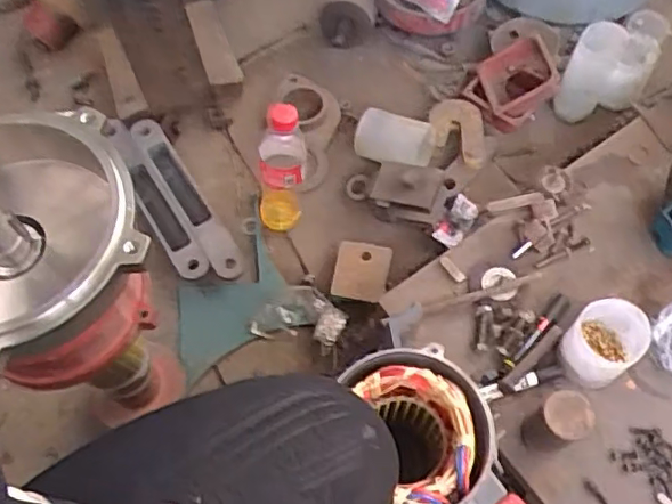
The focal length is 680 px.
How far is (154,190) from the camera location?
959mm

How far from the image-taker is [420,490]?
0.622 meters

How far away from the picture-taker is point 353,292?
0.923 metres

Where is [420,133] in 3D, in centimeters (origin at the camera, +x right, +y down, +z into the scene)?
(12.1, -16.9, 98.0)

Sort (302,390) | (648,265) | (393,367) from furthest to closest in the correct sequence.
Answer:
1. (648,265)
2. (393,367)
3. (302,390)

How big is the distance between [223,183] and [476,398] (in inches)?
21.41

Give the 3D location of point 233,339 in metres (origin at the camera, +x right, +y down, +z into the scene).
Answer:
(-0.139, 0.118, 0.923)

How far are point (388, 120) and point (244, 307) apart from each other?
0.337 metres

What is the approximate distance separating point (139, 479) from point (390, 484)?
0.586ft

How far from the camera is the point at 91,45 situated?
1.133 m

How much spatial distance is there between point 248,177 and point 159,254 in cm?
18.5

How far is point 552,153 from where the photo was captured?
104.1 centimetres

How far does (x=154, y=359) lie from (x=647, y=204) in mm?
678

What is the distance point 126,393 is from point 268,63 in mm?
656

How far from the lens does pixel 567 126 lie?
1061mm

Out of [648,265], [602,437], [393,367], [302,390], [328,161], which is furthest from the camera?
[328,161]

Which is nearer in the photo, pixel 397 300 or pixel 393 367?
pixel 393 367

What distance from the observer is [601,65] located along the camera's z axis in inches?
36.86

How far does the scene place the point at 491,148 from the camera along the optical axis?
3.449 feet

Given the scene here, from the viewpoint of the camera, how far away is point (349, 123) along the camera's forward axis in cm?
107.6

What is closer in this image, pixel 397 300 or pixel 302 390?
pixel 302 390

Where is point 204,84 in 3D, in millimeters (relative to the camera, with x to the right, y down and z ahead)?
(-196, -250, 1023)
